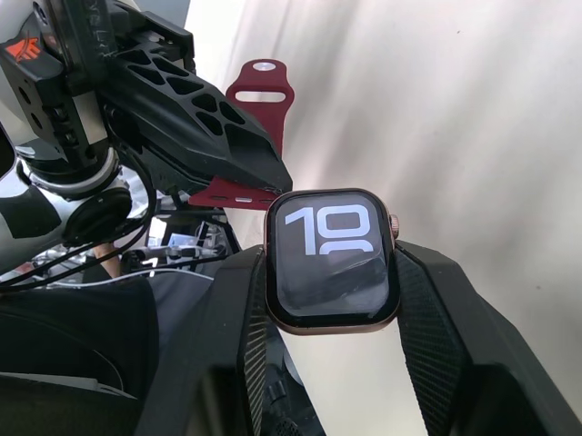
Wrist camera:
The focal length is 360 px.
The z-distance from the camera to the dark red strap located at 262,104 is 14.0 centimeters.
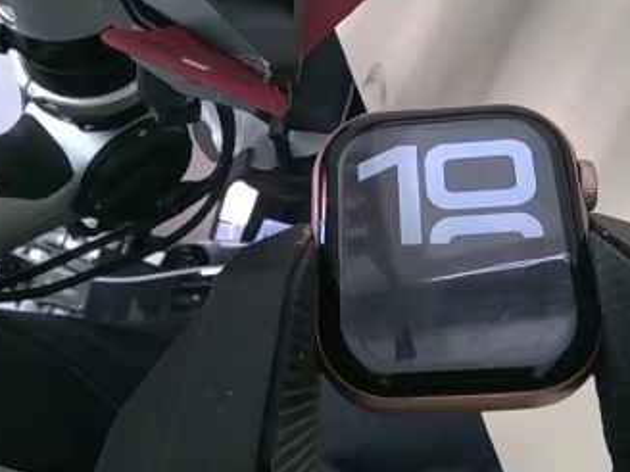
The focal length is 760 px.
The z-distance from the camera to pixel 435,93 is 32.0 centimeters.
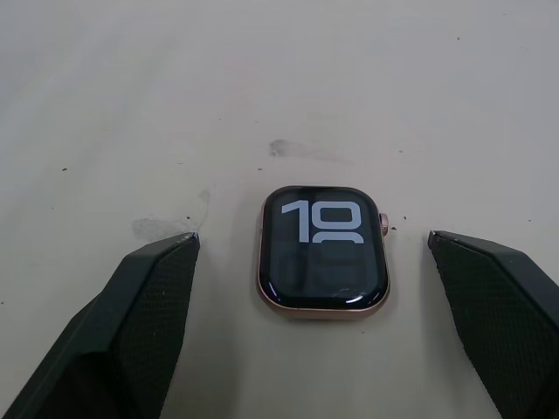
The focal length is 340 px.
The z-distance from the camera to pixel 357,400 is 8.3 centimeters.
